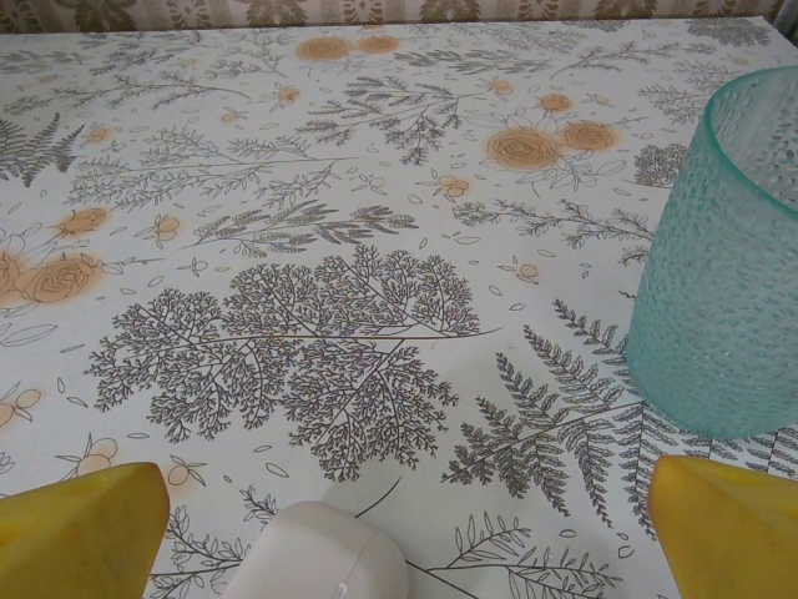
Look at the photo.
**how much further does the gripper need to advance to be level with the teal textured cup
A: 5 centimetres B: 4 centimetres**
B

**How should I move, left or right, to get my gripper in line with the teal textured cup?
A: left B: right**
B

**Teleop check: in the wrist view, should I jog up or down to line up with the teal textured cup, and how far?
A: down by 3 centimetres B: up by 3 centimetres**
B

